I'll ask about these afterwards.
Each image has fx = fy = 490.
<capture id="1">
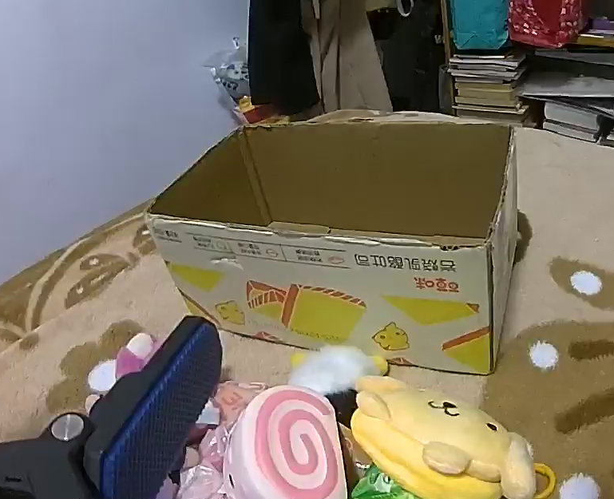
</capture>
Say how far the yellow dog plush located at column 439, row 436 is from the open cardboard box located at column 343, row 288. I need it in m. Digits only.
0.114

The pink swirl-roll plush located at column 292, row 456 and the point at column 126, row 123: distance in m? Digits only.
1.267

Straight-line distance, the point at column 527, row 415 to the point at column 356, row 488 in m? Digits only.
0.114

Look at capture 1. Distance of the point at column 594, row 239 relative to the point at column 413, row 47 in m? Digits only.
1.080

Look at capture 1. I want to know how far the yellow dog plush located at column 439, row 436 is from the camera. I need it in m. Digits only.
0.207

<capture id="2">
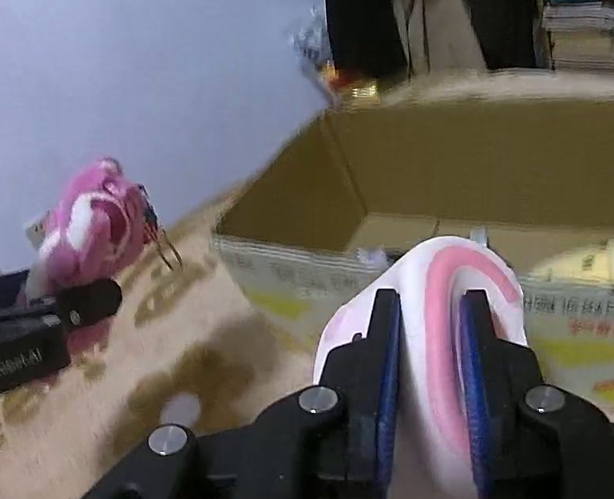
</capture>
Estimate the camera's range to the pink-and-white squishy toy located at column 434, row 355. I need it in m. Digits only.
0.107

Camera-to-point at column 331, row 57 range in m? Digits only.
1.245

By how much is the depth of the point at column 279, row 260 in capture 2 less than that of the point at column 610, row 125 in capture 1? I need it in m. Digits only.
0.796

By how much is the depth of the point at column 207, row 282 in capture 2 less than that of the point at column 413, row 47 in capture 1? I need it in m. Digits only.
0.850

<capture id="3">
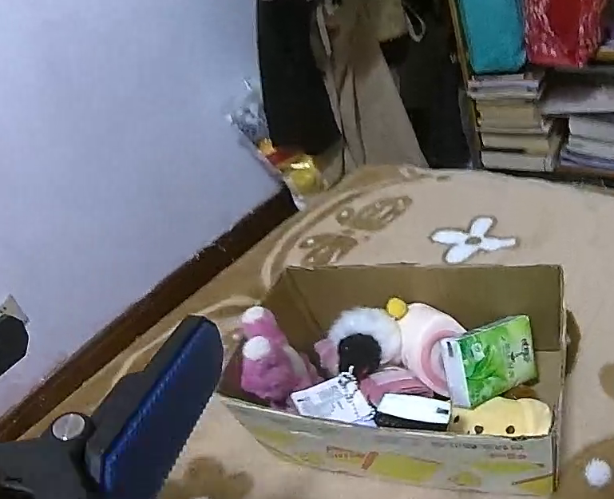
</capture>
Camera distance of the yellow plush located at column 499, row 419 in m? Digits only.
0.314

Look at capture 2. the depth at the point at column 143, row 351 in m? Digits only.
0.405

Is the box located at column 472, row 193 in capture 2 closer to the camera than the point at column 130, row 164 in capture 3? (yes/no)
yes

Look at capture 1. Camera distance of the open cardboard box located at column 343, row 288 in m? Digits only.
0.297

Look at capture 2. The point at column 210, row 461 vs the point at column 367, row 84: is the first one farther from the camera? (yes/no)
no

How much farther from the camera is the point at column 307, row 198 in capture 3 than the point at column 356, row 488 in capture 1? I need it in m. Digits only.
1.238

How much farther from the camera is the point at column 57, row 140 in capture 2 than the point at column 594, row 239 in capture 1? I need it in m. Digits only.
0.739

